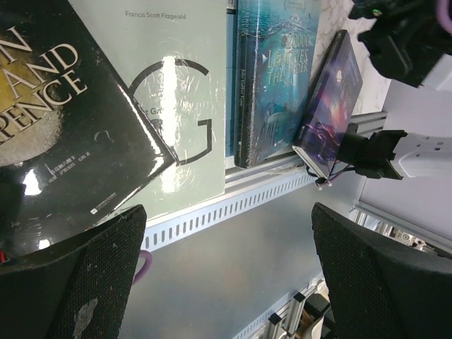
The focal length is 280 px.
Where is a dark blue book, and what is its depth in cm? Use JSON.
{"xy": [319, 138], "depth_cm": 46.4}
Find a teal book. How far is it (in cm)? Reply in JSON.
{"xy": [277, 30], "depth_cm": 30.3}
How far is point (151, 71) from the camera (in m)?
0.240
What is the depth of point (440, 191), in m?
0.721
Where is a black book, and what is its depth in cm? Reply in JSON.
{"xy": [80, 146], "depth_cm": 21.1}
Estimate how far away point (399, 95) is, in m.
0.756
